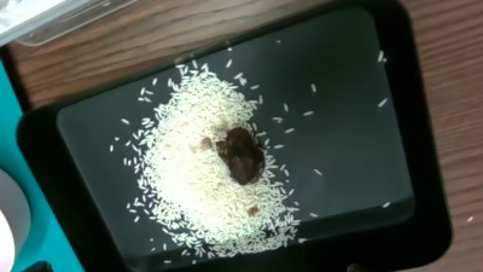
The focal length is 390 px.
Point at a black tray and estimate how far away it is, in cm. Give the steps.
Pixel: (362, 140)
Edge pixels: (68, 236), (428, 116)
Size in the image = sqrt((428 - 68)**2 + (236 - 116)**2) = 379 px
True size ~ 27.5 cm
Depth = focal length * true size / size in the image = 390 * 27.5 / 379 = 28.3 cm
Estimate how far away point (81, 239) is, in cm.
32.5
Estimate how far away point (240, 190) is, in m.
0.307
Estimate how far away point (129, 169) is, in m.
0.321
